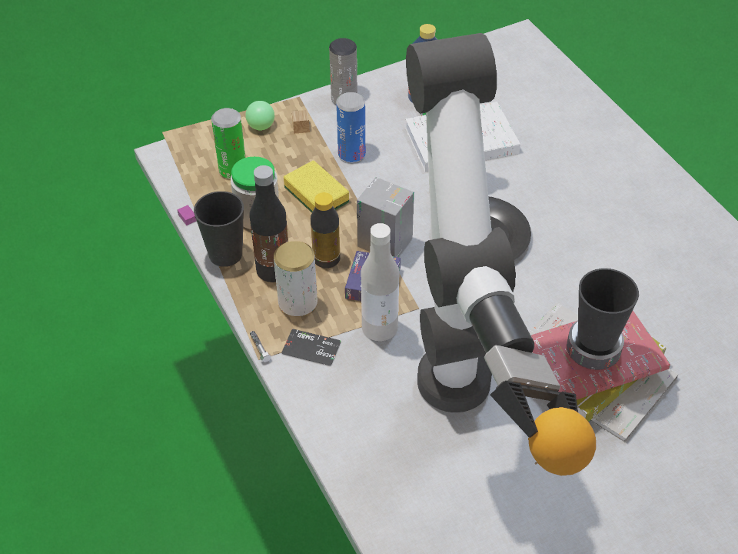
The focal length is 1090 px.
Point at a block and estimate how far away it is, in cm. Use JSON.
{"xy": [187, 215], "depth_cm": 197.1}
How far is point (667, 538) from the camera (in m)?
1.56
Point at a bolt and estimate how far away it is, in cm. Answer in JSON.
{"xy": [260, 348], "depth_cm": 177.1}
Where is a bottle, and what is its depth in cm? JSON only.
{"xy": [380, 288], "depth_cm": 169.6}
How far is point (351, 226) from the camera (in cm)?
196.8
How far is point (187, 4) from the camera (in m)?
3.67
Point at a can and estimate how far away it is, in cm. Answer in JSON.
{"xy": [343, 68], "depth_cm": 211.2}
